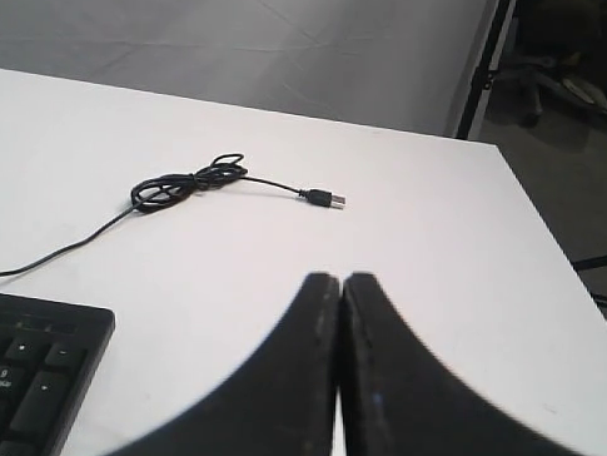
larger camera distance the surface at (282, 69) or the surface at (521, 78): surface at (521, 78)
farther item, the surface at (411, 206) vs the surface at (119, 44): surface at (119, 44)
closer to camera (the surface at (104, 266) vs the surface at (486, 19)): surface at (104, 266)
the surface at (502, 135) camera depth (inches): 100
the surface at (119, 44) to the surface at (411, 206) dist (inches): 30
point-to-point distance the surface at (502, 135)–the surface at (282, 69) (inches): 66
